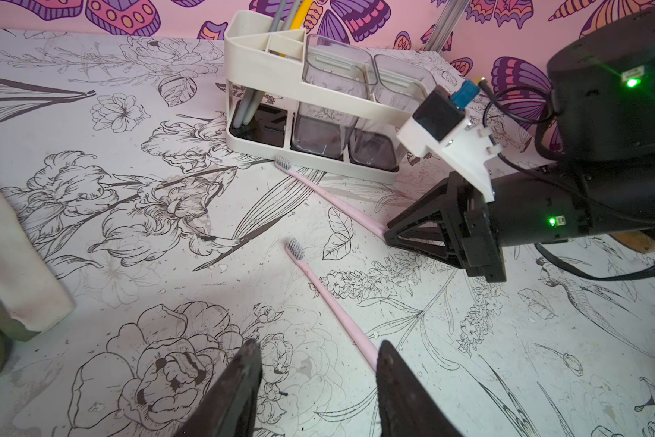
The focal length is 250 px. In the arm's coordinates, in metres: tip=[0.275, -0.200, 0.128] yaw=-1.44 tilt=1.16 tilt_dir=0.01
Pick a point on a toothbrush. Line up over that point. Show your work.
Toothbrush: pixel (293, 247)
Spot straight below the gripper: (278, 388)
Error right in the image ~ 0.000 m
Error up in the image ~ 0.102 m
Image right, in the arm's axes = (cos(yaw), sin(yaw)) = (cos(-1.44), sin(-1.44)) = (0.130, -0.991)
Image up, in the arm's axes = (-sin(yaw), cos(yaw)) = (0.991, 0.130)
Move = error right * image right + error up * image up = 0.000 * (0.130, -0.991) + 0.102 * (0.991, 0.130) = (0.101, 0.013) m
New position = tip + move = (0.275, -0.200) + (0.101, 0.013) = (0.376, -0.187) m
Length of the move = sqrt(0.101**2 + 0.013**2) = 0.102 m
Lined up before moving (within 0.02 m)? 0.102 >= 0.02, so no
